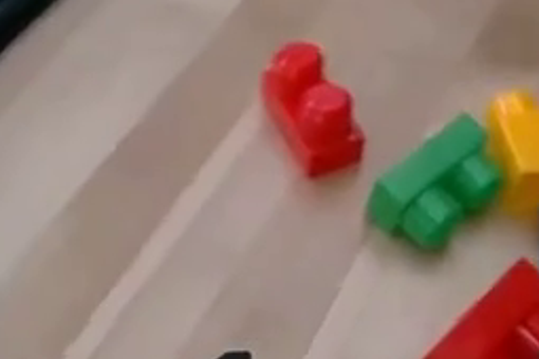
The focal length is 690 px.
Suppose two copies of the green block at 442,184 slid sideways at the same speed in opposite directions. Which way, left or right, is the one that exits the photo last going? left
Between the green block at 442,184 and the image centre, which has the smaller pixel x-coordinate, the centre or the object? the centre
